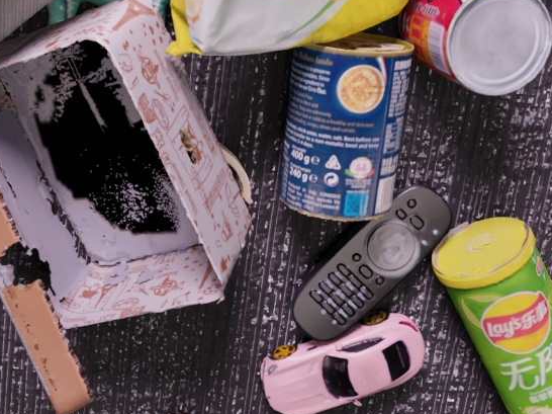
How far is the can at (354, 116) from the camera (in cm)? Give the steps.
Edges: (356, 33), (333, 220)
Real span ≈ 12.1 cm
Span in pixels = √((356 - 333)² + (220 - 33)²) = 188 px
Focal length ≈ 930 px
Depth = focal length × real span / span in pixels = 930 × 12.1 / 188 = 59.9 cm
